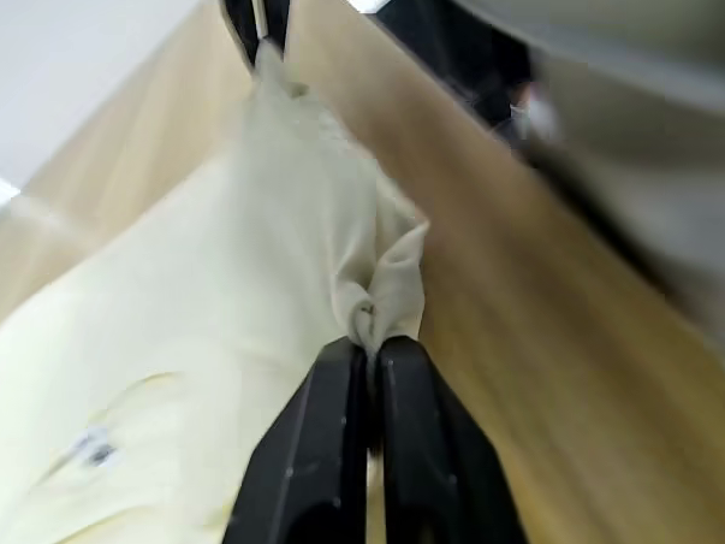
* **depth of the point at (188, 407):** 6 in
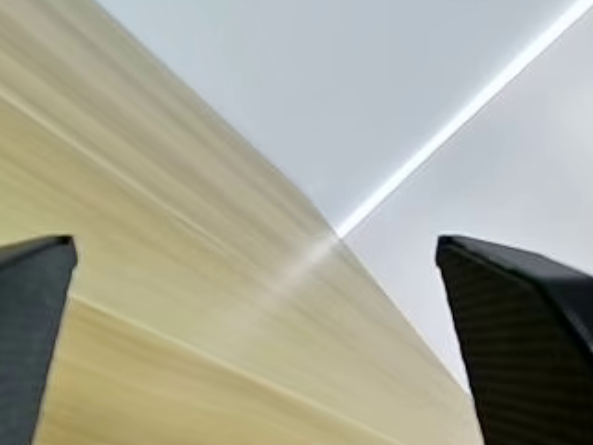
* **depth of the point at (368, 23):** 30 in
